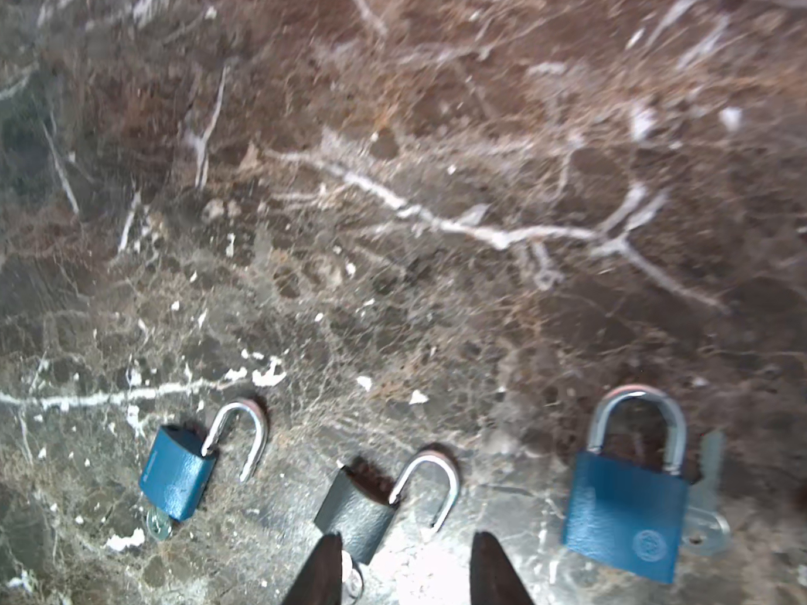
From the camera's view, which side of the gripper is the blue padlock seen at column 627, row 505 not on, right or left? Answer: Left.
Where would you grab the blue padlock, its left or right side, to pull it out toward the nearest side edge of the image? Answer: Right.
